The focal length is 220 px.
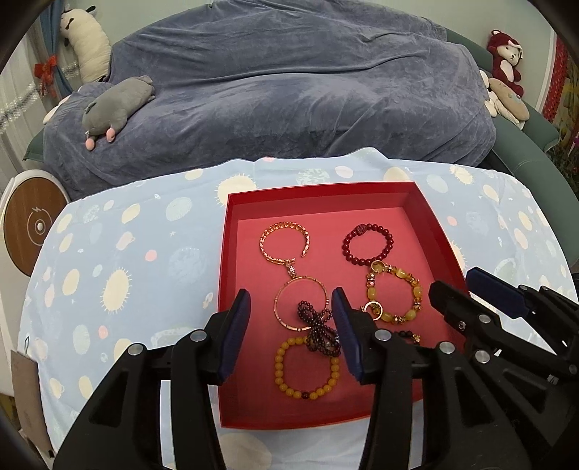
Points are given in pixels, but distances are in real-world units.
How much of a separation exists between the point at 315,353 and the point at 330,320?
37 mm

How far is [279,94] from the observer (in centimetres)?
67.6

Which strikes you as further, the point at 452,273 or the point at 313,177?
the point at 313,177

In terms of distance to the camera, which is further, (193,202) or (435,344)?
(193,202)

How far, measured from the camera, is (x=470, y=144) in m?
0.717

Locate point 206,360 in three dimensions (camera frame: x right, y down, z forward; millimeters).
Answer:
(-30, 46, 68)

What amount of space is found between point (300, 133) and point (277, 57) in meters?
0.511

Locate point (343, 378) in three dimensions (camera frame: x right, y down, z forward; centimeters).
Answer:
(5.1, 13.5, 17.4)

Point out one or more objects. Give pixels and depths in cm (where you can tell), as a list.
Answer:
- dark purple bead strand (318,329)
- light-blue planet-print cloth (145,253): 26.3 cm
- grey plush (116,109)
- yellow bead bracelet (308,369)
- open red box (232,289)
- blue-grey blanket (290,90): 68.9 cm

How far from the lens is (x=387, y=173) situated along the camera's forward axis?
0.331 metres

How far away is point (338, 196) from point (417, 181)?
17.8 cm

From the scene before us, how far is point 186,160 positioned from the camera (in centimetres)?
72.5

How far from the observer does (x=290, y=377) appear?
6.99 inches

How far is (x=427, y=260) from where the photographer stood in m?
0.240

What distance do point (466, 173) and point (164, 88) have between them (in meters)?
1.335

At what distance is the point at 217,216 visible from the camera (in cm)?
29.8

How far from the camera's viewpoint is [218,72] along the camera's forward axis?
83.3 centimetres

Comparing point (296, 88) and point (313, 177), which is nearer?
point (313, 177)
